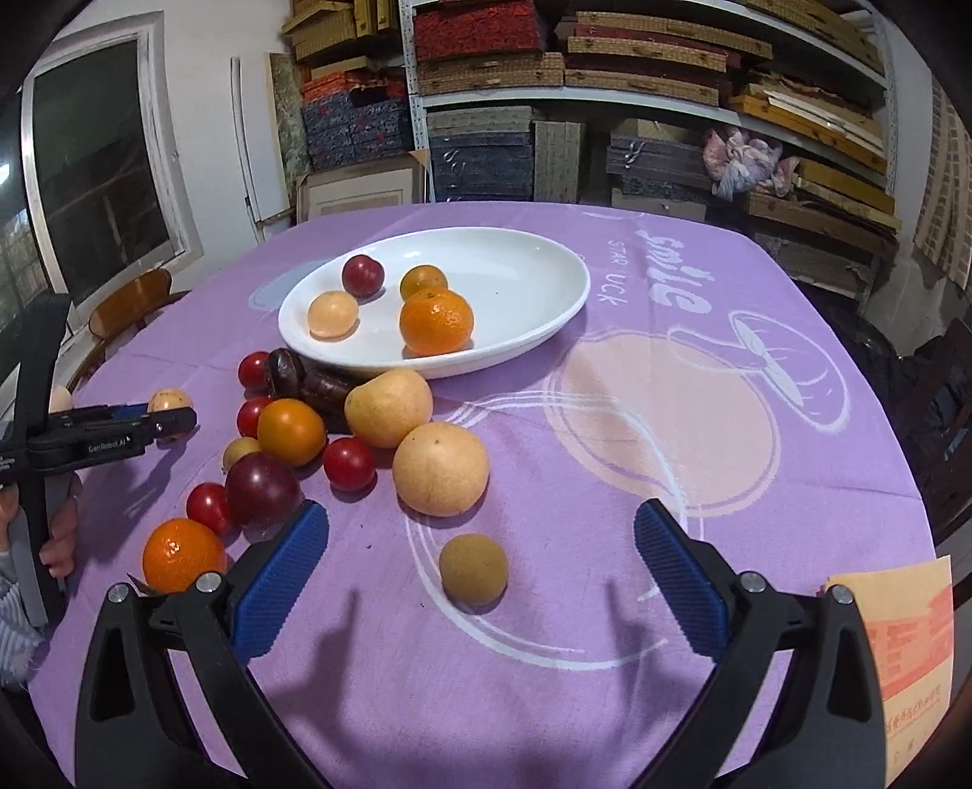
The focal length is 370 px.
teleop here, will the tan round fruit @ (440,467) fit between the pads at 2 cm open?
No
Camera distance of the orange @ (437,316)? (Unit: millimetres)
Approximately 223 mm
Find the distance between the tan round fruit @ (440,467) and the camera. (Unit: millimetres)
Approximately 157 mm
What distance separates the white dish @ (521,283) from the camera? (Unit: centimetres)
Approximately 32.7 cm
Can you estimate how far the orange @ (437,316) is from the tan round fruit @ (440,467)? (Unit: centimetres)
Approximately 10.3 cm
